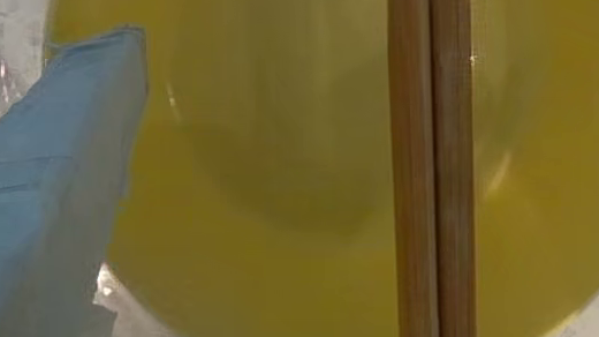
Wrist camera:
depth to the pale-yellow bowl @ 270,129	16.8 cm
camera depth of the spot at 556,248	15.7 cm
depth reading for the spot at 293,151	17.0 cm
